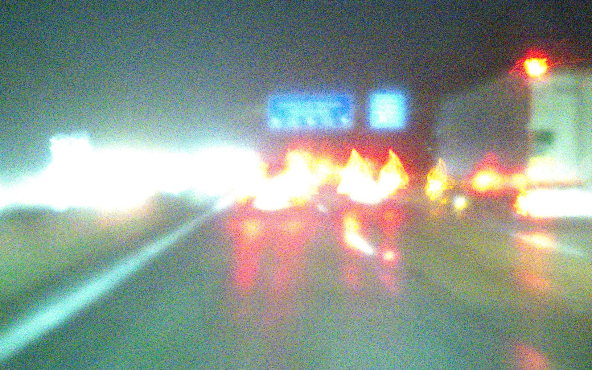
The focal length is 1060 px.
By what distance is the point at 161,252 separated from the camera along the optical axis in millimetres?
18694

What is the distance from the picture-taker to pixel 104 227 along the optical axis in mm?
19774

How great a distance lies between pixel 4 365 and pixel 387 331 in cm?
367

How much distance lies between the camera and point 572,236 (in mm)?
24952

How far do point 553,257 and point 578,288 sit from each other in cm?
92

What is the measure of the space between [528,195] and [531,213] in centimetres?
44

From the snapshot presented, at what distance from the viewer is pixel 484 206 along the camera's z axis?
35.9 m

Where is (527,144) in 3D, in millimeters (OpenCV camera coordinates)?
(5557, -874, 25109)

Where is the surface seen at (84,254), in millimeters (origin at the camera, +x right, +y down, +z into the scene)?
(-3357, 1161, 16879)

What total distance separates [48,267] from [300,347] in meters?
6.50

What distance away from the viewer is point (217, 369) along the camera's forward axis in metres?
7.97

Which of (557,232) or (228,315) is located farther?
(557,232)

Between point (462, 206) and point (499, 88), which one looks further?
point (462, 206)

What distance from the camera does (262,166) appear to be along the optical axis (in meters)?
29.7

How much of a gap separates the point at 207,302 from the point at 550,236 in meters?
14.9

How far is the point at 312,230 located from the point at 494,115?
277 inches

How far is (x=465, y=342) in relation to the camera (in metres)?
9.41

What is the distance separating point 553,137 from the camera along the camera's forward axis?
2493 cm

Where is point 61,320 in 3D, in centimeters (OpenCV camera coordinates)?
(-234, 139, 1061)

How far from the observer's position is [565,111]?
24.9 meters

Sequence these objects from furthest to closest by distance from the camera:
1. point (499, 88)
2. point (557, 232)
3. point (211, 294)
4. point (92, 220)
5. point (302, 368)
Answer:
1. point (499, 88)
2. point (557, 232)
3. point (92, 220)
4. point (211, 294)
5. point (302, 368)

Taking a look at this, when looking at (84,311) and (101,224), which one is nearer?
(84,311)

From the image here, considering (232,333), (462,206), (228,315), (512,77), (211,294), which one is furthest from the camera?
(462,206)
